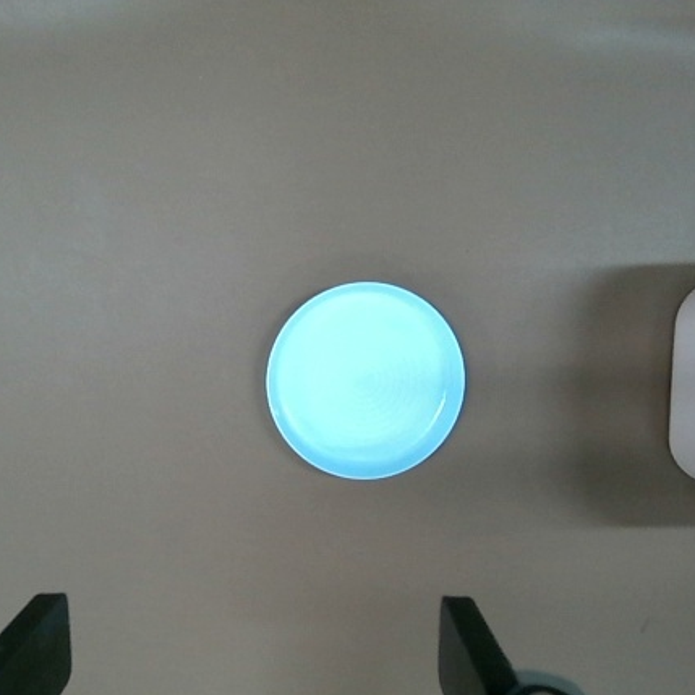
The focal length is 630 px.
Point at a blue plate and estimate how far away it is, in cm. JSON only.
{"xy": [365, 370], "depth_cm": 60.5}
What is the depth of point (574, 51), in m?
0.576
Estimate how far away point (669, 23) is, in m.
0.575
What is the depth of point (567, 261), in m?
0.597
